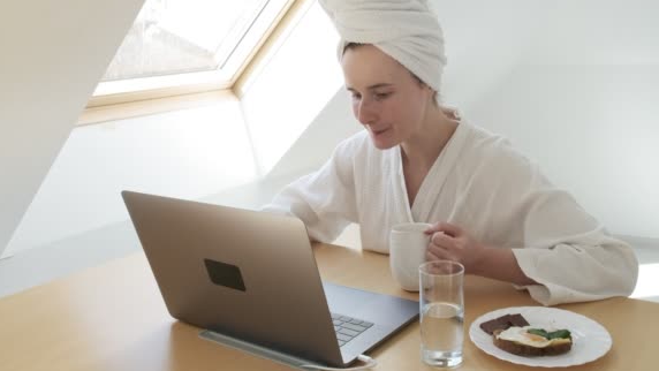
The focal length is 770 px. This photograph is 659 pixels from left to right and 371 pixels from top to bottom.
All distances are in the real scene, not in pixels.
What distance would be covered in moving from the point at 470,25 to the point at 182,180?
1444 millimetres

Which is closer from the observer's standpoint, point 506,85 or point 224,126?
point 224,126

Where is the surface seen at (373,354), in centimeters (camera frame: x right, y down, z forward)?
(7, 26, 117)

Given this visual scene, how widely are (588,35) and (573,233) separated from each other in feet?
8.75

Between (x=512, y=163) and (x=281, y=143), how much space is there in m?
1.99

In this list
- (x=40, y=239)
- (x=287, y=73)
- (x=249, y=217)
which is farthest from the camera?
(x=287, y=73)

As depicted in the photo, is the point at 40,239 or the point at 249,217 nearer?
the point at 249,217

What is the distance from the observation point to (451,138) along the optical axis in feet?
5.14

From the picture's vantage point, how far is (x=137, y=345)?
129 cm

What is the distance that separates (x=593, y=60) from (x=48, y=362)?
10.8 ft

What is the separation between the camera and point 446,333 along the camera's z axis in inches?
43.8

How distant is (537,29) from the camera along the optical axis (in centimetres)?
398

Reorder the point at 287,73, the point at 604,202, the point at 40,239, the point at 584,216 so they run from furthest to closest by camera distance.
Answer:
the point at 604,202
the point at 287,73
the point at 40,239
the point at 584,216

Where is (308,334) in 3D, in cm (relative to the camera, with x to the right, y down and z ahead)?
(-3, 22, 113)

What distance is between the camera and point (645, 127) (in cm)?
375

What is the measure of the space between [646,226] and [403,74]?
282cm

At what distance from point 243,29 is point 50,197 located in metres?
1.11

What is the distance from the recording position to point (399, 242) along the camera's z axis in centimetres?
136

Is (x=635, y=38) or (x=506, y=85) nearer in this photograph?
(x=635, y=38)

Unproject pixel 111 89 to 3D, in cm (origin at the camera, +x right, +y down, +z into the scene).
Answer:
(-79, -35, 277)

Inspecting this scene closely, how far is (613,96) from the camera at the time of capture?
12.6 feet

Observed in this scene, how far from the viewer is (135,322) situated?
1389mm

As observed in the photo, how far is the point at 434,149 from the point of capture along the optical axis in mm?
1585
